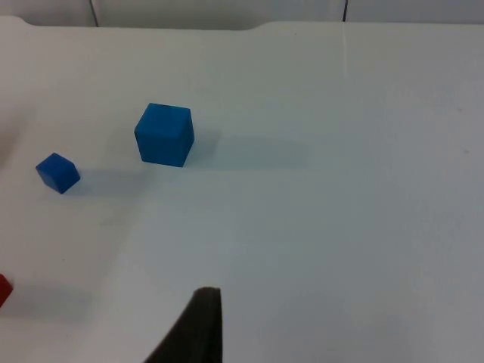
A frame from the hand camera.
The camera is 15.2 in above the table.
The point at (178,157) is 0.6 in above the table.
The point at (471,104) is 0.0 in above the table.
